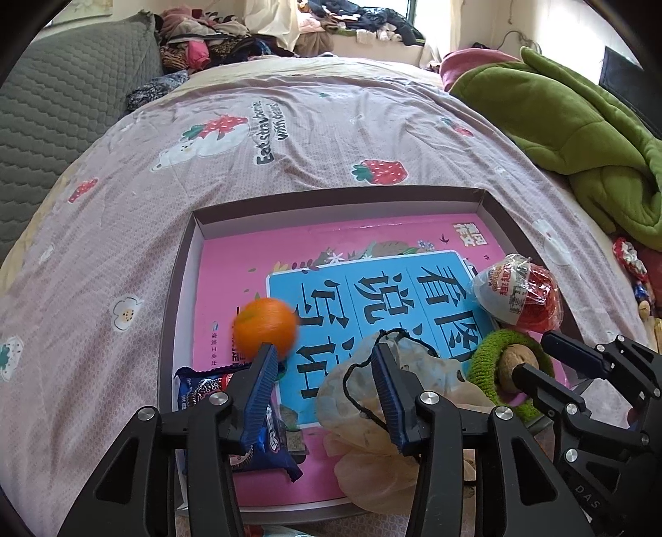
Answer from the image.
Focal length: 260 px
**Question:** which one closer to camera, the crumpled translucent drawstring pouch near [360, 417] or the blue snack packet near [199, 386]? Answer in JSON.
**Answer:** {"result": "crumpled translucent drawstring pouch"}

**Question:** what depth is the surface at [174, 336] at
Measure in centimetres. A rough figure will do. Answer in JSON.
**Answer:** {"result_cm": 14}

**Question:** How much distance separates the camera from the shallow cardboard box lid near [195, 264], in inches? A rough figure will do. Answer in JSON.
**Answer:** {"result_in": 7}

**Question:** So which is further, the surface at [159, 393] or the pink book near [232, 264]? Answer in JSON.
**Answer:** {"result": "pink book near [232, 264]"}

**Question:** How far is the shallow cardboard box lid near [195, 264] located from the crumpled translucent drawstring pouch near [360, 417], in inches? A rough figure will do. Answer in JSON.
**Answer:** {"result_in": 7}

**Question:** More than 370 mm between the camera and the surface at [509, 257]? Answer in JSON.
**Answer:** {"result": false}

